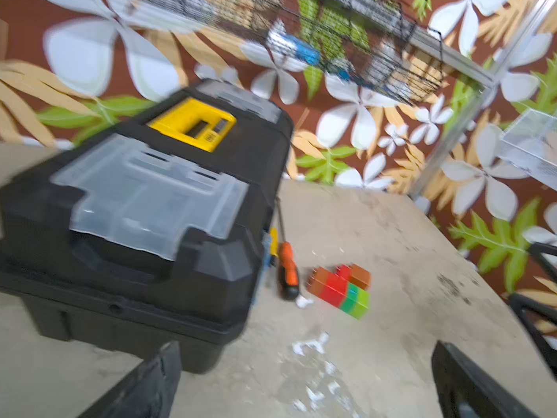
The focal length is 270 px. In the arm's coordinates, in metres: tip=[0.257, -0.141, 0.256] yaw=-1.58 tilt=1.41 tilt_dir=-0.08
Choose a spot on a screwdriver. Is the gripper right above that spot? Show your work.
Screwdriver: pixel (286, 265)
Going straight down, the gripper lands: below the picture
Error right in the picture ≈ 0.060 m
Error up in the picture ≈ 0.242 m
Picture right, in the arm's axes = (cos(yaw), sin(yaw)) = (cos(-1.58), sin(-1.58)) = (-0.009, -1.000)
Picture up, in the arm's axes = (-sin(yaw), cos(yaw)) = (1.000, -0.009)
Move = error right * picture right + error up * picture up = 0.060 * (-0.009, -1.000) + 0.242 * (1.000, -0.009) = (0.241, -0.062) m
Goal = tip + move = (0.257, -0.141) + (0.241, -0.062) = (0.498, -0.203) m
Distance to move = sqrt(0.241^2 + (-0.062)^2) = 0.249 m
Lined up (within 0.02 m)? 0.249 >= 0.02, so no
